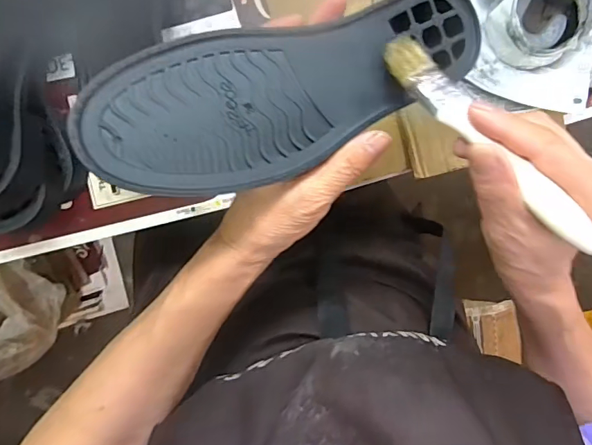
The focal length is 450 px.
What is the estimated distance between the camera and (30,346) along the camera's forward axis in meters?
1.046

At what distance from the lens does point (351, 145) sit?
0.251 m

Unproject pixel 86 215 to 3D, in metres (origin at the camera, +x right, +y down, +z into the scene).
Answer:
(-0.183, -0.010, 0.450)

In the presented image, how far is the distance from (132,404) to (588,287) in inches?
49.50

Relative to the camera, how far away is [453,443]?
0.702ft

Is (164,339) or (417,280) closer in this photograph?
(164,339)

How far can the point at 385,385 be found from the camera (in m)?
0.236

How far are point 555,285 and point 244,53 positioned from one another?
0.221 m

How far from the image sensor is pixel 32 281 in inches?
40.49

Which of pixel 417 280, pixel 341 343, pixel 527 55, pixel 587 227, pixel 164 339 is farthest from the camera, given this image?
pixel 417 280

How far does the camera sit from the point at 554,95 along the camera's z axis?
1.212ft

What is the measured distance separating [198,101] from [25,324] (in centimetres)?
93.2

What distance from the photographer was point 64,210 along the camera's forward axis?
0.444 m

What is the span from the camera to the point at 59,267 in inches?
45.98

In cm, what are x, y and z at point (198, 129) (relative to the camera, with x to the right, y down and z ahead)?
(-4.8, -4.9, 24.0)

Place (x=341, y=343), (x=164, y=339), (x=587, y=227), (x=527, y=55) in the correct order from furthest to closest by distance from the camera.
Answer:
(x=527, y=55)
(x=164, y=339)
(x=341, y=343)
(x=587, y=227)

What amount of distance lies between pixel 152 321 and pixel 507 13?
0.366m

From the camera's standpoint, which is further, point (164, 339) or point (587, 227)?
point (164, 339)

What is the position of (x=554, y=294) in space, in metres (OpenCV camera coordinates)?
(0.156, 0.043, 0.256)

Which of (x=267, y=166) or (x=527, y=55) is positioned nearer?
(x=267, y=166)

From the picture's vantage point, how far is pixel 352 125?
0.837ft

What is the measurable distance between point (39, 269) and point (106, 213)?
677mm

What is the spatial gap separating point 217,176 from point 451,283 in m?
0.279
